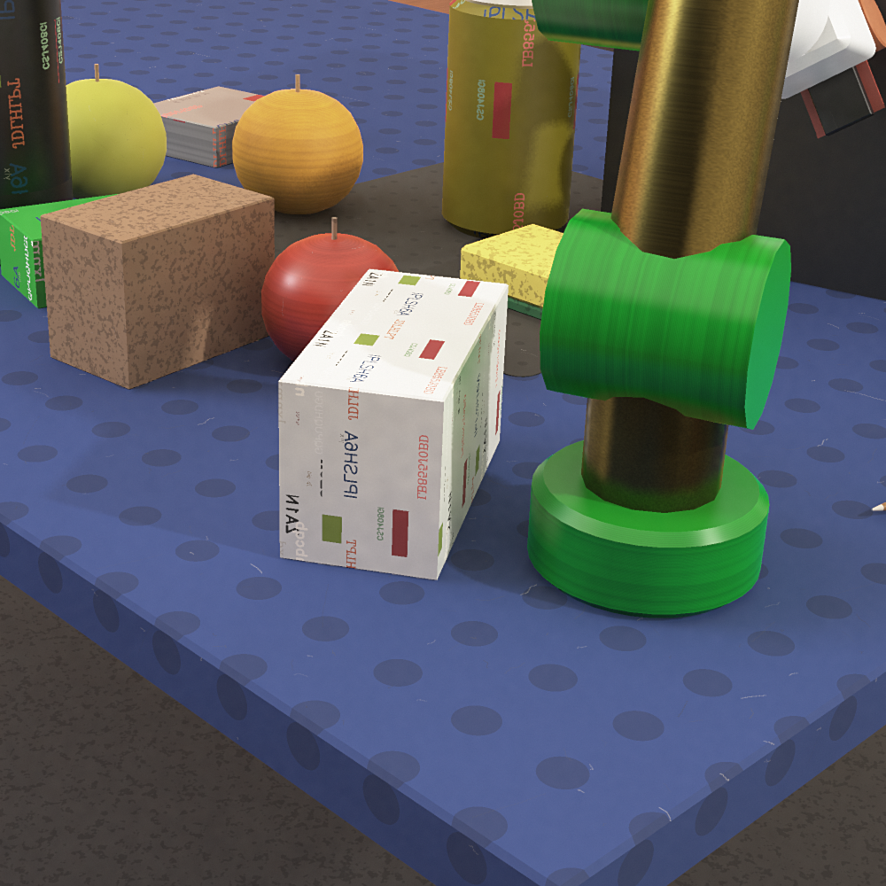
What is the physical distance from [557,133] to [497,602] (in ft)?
1.38

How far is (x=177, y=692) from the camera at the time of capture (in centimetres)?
56.9

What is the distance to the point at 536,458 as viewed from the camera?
694 mm

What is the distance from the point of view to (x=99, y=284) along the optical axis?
73.2 cm

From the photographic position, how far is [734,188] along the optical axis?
1.790 ft

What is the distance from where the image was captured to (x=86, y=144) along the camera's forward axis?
949 millimetres

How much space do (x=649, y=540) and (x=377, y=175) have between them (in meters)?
0.56

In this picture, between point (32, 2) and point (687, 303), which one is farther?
point (32, 2)

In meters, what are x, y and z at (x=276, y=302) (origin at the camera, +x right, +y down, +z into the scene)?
(-0.076, -0.064, 0.743)

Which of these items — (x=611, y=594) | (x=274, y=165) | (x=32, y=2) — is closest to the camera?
(x=611, y=594)

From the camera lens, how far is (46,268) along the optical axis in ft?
2.47

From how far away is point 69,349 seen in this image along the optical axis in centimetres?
76.1

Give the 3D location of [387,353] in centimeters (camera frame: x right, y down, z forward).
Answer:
(-2.1, -3.3, 60.2)

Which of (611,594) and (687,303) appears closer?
(687,303)

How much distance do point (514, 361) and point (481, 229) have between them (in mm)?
181

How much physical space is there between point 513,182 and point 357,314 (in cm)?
32.1

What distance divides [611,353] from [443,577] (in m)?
0.11

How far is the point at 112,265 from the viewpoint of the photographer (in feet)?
2.37

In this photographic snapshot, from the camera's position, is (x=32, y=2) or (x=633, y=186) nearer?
(x=633, y=186)

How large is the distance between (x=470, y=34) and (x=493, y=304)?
0.31 metres

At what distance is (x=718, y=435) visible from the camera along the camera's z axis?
57.5 cm

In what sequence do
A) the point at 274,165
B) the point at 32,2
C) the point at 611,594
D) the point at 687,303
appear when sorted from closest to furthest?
the point at 687,303 → the point at 611,594 → the point at 32,2 → the point at 274,165

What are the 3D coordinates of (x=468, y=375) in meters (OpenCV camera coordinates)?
(0.009, -0.025, 0.608)
